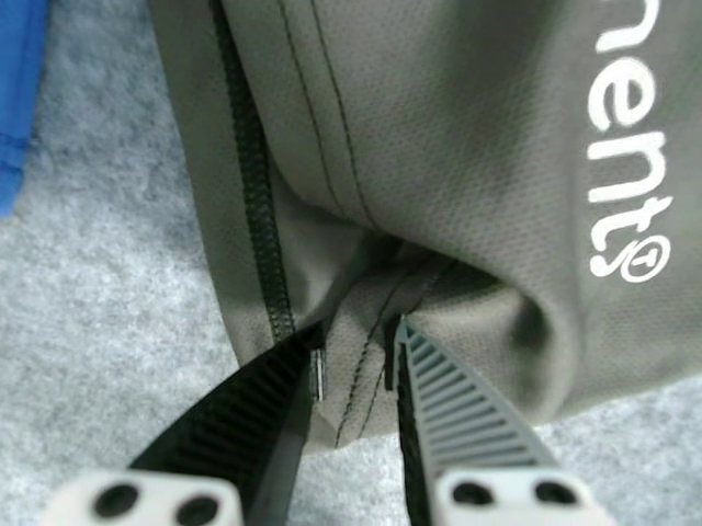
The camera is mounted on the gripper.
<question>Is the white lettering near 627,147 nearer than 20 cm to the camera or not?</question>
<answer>yes</answer>
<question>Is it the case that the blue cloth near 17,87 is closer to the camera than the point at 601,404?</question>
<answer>yes</answer>
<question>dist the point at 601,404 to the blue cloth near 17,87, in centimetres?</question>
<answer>15.9 cm</answer>
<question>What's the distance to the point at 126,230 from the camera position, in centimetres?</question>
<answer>11.8 cm</answer>
